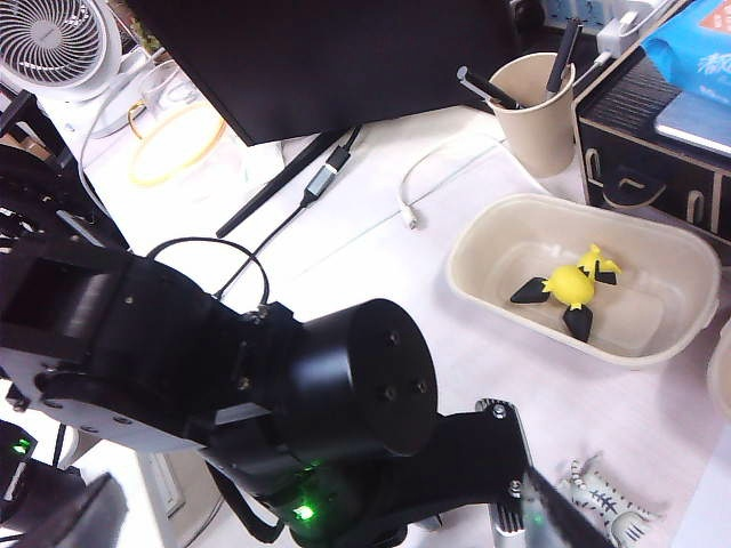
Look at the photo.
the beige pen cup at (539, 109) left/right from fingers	13.9 cm right
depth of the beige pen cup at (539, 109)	43.0 cm
